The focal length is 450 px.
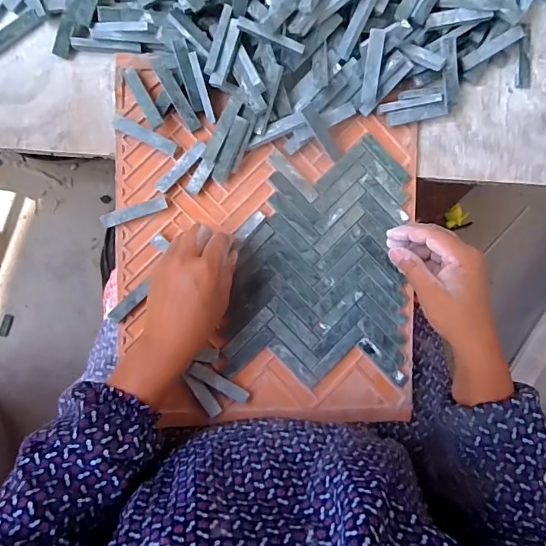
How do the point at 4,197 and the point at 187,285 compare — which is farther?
the point at 4,197

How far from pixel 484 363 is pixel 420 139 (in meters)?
0.238

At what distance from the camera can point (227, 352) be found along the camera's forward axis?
0.458m

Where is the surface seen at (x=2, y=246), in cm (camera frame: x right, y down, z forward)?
(-54.3, -5.4, 90.9)

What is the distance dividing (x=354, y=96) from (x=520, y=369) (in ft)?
2.299

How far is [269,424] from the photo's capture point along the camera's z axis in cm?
40.2

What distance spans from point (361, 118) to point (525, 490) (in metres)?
0.365

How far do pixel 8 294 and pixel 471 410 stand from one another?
0.884 metres

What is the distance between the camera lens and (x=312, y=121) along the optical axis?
0.433m

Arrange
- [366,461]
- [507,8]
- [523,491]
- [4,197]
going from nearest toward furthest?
[366,461] → [523,491] → [507,8] → [4,197]

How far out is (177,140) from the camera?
0.453 meters

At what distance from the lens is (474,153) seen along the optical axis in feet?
1.557

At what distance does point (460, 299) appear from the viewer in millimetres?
371

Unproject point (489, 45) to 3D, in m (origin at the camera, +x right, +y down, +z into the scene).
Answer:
(0.214, -0.225, 0.447)

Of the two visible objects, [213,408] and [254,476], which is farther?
[213,408]

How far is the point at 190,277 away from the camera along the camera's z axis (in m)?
0.381

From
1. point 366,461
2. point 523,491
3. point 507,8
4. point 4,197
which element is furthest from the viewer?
point 4,197

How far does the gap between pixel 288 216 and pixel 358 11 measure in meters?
0.200

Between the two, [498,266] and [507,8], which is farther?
[498,266]

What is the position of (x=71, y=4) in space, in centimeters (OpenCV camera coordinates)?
(-18.7, -24.9, 42.0)

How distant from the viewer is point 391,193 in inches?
18.27

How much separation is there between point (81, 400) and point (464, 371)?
0.318 meters

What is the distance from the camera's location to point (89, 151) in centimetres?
45.3
